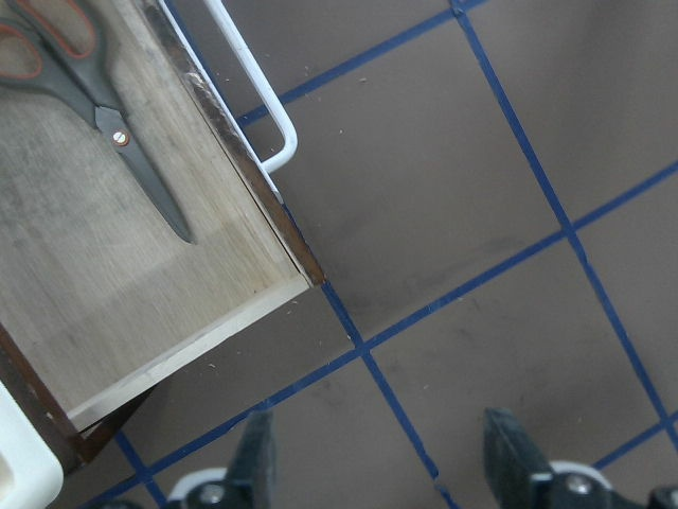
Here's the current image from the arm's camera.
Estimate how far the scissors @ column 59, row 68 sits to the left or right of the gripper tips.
left 191 mm

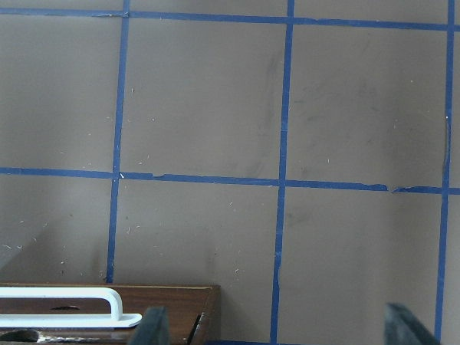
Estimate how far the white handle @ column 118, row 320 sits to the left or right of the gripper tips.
left 153 mm

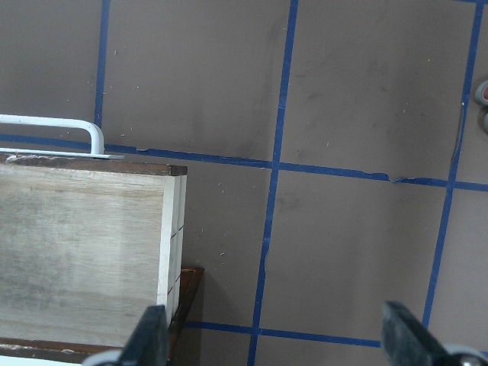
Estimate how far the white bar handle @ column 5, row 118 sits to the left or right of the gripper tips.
left 233 mm

